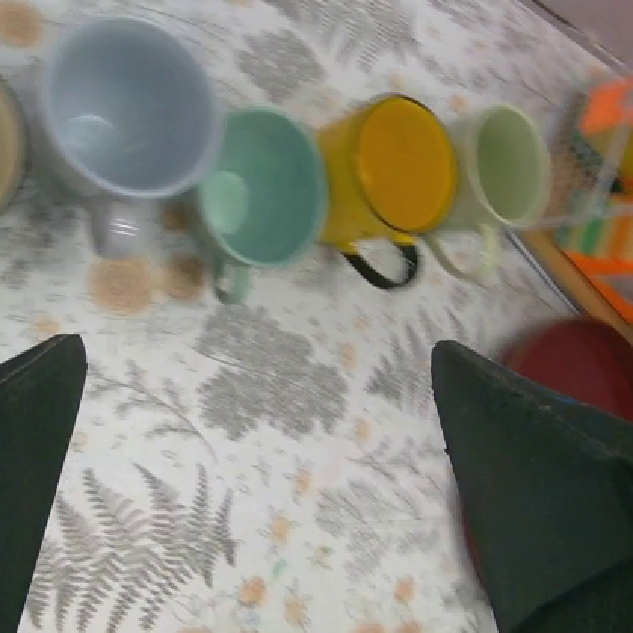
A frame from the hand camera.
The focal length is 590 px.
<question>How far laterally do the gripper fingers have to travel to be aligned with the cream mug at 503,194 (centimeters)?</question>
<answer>18.4 centimeters to the right</answer>
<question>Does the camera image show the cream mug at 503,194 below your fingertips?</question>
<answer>No</answer>
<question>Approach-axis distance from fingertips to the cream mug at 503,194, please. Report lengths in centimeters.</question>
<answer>Approximately 25.6 centimeters</answer>
